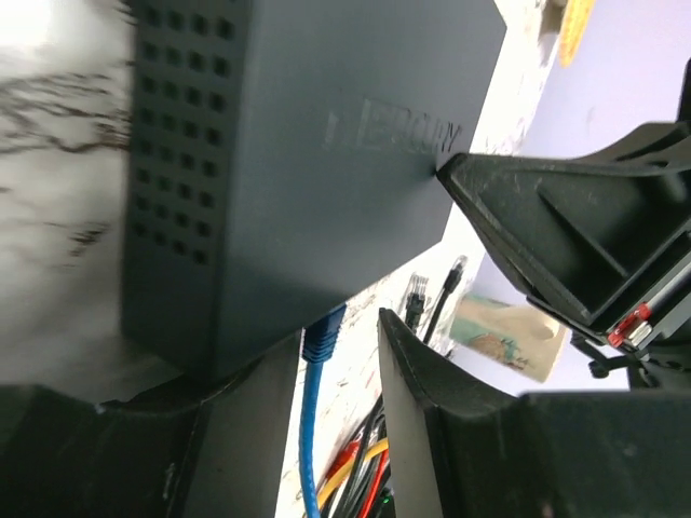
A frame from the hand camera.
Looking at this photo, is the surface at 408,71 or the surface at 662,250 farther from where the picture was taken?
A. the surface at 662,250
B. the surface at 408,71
A
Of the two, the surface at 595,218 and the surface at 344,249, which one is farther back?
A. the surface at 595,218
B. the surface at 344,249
A
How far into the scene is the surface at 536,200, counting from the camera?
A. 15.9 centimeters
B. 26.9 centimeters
A
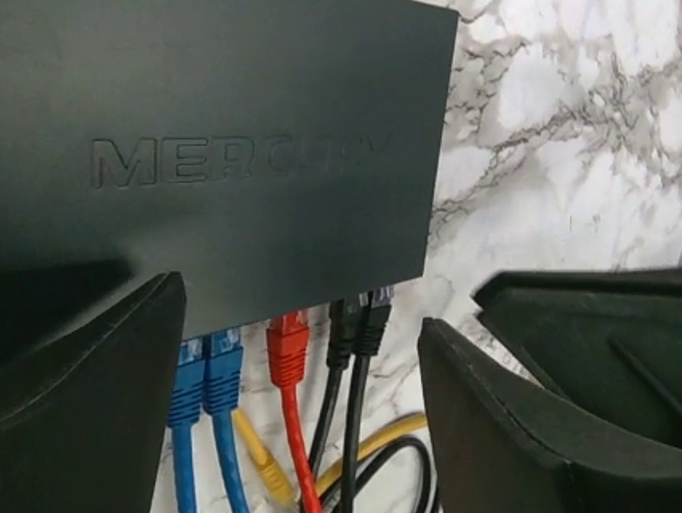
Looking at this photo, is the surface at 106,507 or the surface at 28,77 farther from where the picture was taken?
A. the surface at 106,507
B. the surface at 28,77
B
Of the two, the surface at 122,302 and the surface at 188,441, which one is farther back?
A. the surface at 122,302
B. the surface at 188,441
B
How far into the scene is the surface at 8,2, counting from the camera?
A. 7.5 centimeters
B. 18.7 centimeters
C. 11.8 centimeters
C
